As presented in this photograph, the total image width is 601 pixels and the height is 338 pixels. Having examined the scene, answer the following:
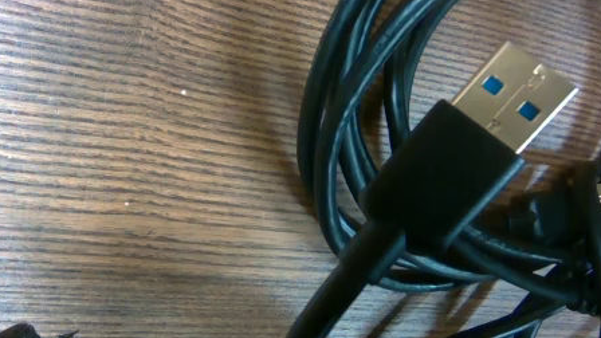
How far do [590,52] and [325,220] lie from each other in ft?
0.36

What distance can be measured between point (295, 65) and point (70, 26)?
57 millimetres

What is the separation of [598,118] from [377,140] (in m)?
0.09

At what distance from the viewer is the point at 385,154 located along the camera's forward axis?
13.7cm

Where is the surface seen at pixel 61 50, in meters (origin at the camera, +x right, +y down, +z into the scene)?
(-0.057, -0.028, 0.100)

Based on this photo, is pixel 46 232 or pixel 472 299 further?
pixel 472 299

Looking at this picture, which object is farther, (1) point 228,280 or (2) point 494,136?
(1) point 228,280

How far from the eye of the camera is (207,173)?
0.388 feet

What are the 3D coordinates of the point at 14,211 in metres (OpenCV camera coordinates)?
(-0.072, 0.011, 0.102)

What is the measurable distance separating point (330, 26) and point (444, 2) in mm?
34

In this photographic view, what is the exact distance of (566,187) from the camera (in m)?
0.15

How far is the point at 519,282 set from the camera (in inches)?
5.17

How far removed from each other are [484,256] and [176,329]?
0.304 ft

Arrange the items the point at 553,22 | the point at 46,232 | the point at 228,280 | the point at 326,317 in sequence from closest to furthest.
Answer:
the point at 326,317 < the point at 46,232 < the point at 228,280 < the point at 553,22

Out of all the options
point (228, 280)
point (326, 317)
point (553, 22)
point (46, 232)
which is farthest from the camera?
point (553, 22)

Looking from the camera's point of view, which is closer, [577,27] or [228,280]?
[228,280]

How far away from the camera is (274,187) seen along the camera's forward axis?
12.6 centimetres

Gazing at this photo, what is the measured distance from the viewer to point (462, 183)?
8.5 centimetres

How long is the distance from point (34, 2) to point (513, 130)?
4.20 inches

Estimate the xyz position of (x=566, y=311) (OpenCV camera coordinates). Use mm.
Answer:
(106, 58, 181)

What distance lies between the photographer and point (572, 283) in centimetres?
13.7

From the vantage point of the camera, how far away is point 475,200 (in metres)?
0.08

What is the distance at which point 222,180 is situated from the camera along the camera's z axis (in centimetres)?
12.0
